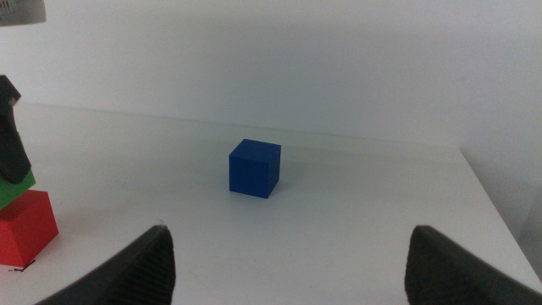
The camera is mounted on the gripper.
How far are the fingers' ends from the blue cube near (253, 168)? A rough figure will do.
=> 33 centimeters.
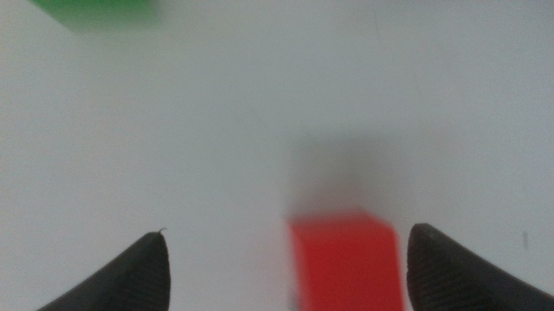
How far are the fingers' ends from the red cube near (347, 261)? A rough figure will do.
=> 9 centimeters.
